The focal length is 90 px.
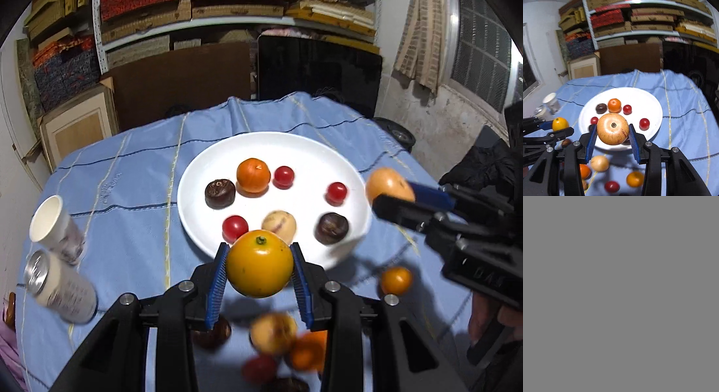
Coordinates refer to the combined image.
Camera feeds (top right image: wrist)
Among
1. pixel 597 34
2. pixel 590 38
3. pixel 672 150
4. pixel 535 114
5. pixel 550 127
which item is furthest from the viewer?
pixel 590 38

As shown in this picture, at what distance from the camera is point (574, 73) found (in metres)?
1.394

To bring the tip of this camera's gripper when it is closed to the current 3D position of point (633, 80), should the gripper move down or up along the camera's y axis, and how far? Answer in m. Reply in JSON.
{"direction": "up", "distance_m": 0.135}

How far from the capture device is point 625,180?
14.3 centimetres

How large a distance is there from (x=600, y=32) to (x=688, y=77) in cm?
130.5

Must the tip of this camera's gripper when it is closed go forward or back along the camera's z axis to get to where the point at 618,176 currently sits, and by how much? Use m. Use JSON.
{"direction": "forward", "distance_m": 0.024}

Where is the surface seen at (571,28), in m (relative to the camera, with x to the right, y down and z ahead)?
(-0.809, -1.232, 1.093)

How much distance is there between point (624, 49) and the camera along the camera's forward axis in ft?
3.633

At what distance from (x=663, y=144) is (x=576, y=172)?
0.727ft

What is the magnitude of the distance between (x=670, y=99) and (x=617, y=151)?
0.271 metres

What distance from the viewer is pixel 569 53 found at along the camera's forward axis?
1379 mm

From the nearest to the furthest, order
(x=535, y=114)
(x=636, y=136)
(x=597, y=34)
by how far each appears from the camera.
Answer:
(x=636, y=136) → (x=535, y=114) → (x=597, y=34)

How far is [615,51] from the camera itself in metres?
1.153

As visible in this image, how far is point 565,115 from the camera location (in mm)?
345

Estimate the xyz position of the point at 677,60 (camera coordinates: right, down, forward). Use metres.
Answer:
(0.685, -0.459, 0.908)

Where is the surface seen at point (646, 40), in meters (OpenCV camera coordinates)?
(0.358, -0.776, 1.057)

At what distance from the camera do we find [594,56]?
1.215m

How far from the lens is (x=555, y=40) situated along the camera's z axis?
103.4 centimetres

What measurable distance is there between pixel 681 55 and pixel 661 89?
34.08 inches

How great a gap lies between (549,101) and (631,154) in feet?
1.235

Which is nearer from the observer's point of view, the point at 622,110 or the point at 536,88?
the point at 622,110

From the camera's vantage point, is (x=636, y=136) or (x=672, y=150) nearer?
(x=672, y=150)

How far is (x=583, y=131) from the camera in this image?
225 millimetres

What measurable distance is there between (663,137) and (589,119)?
234mm

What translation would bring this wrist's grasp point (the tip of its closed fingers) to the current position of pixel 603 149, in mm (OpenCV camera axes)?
(-34, 91, 87)

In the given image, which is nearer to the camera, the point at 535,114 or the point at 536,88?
the point at 535,114

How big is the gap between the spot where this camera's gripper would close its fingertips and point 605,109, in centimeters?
19.0
